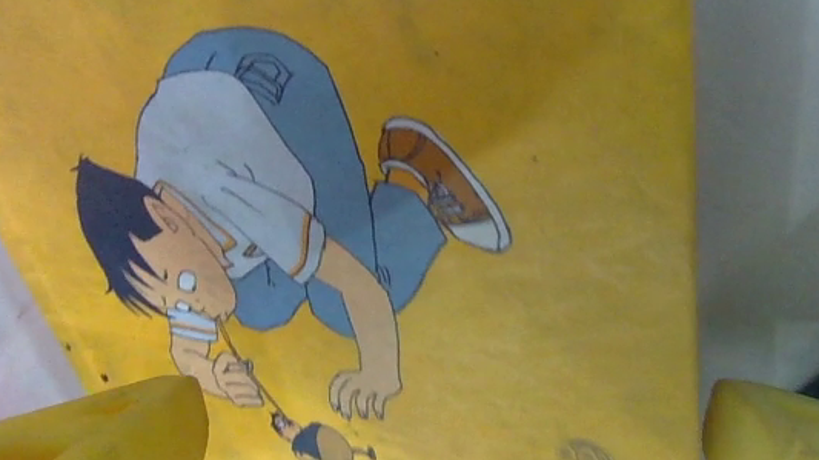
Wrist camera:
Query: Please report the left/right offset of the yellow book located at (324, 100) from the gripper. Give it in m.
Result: 0.020 m to the left
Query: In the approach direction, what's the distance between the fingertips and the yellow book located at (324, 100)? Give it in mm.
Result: about 20 mm
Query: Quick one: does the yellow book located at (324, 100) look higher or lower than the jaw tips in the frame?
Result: higher
